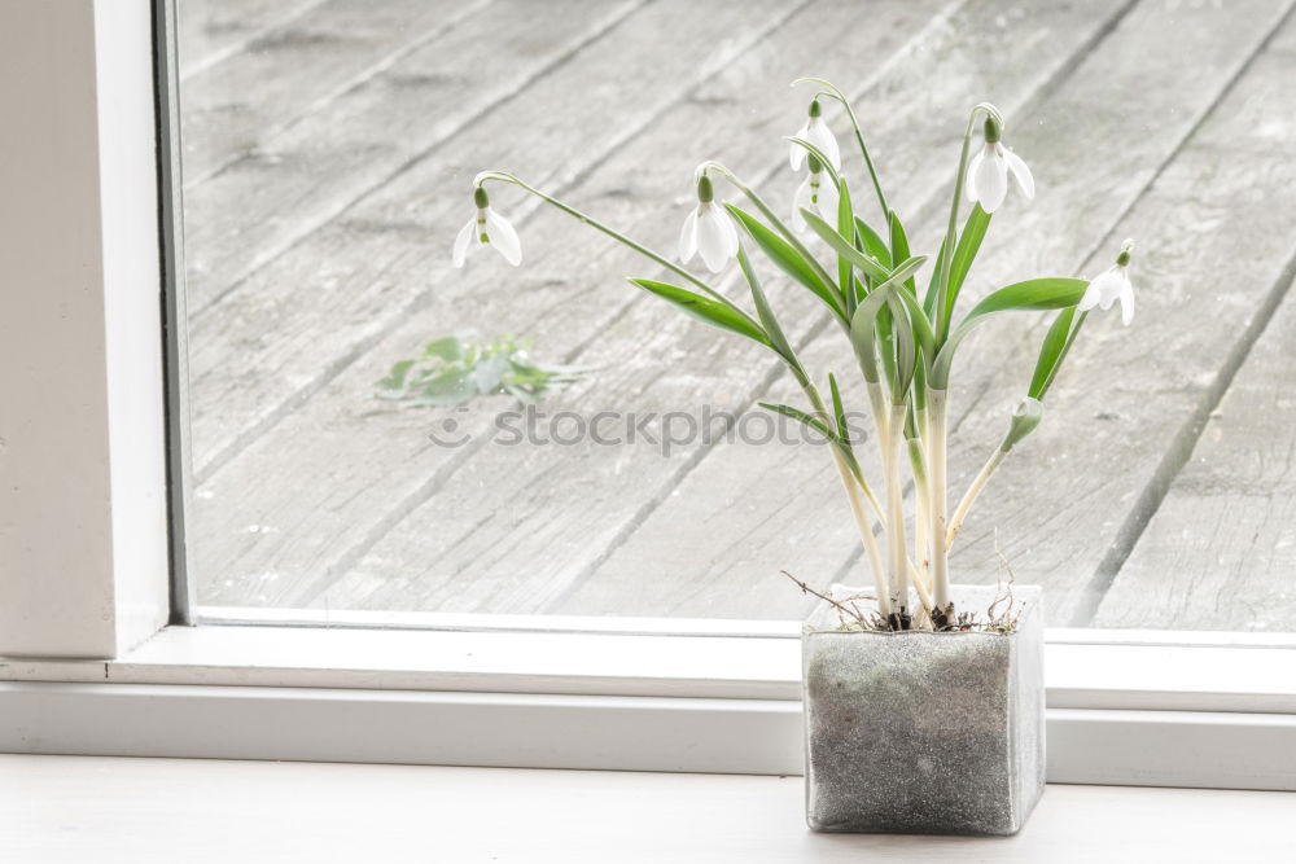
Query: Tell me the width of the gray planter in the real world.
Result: ~7.2 centimetres
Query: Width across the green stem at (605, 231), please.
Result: ~0.3 centimetres
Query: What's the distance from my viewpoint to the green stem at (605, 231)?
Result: ~66.9 centimetres
